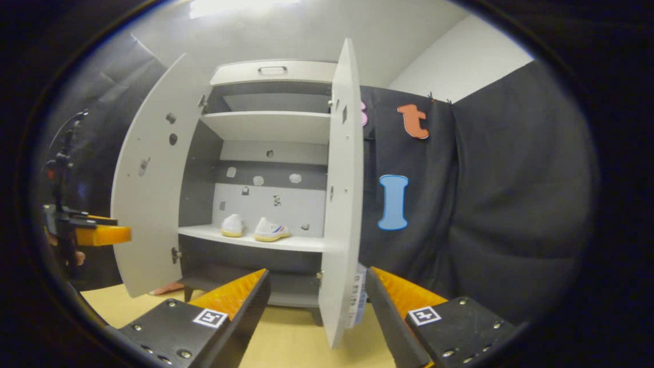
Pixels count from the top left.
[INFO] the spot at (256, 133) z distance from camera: 70 centimeters
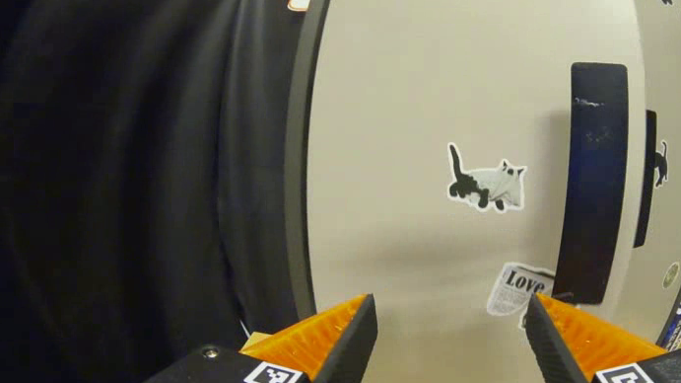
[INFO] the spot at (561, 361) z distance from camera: 7 centimeters
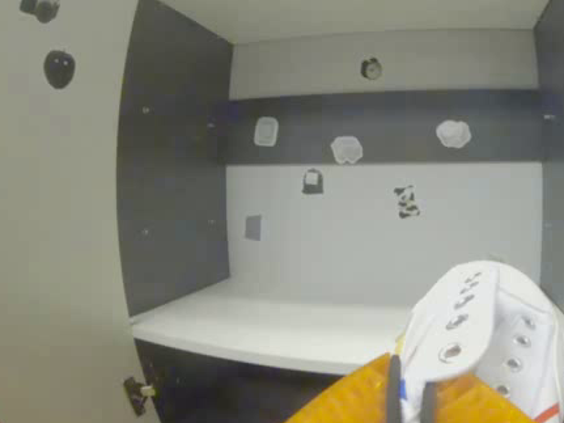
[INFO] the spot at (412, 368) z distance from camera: 12 centimeters
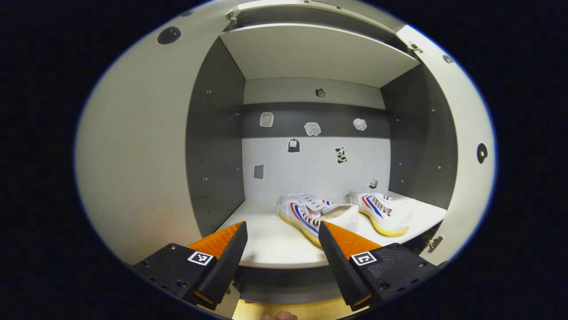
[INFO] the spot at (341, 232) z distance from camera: 11 centimeters
